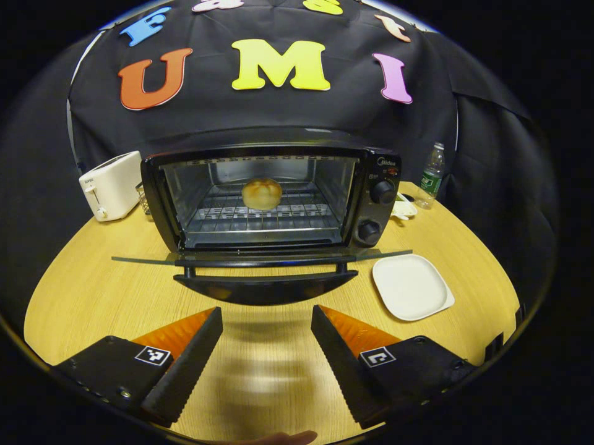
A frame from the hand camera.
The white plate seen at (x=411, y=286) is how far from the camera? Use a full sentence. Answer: Seen from the camera, the white plate seen at (x=411, y=286) lies at a depth of 0.243 meters.
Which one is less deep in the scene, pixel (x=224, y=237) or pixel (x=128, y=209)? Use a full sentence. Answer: Between pixel (x=224, y=237) and pixel (x=128, y=209), the lens is nearest to pixel (x=224, y=237).
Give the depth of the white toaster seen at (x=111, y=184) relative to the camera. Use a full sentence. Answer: From where the picture was taken, the white toaster seen at (x=111, y=184) is about 0.289 meters away.
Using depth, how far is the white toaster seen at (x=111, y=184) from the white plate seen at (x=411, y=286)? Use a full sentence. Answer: Going straight from the white toaster seen at (x=111, y=184) to the white plate seen at (x=411, y=286) covers 0.621 meters.
